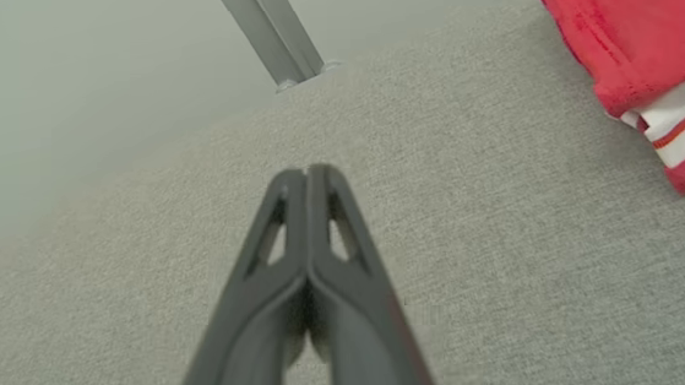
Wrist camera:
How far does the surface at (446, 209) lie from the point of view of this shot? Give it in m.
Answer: 0.296
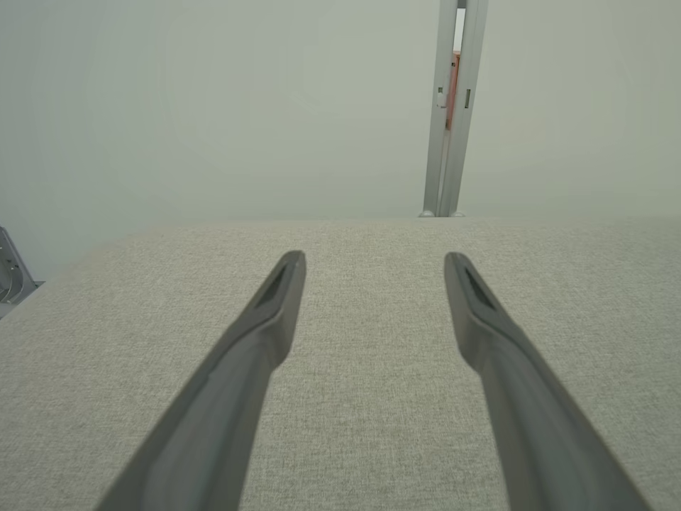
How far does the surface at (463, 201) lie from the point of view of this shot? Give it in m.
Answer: 0.759
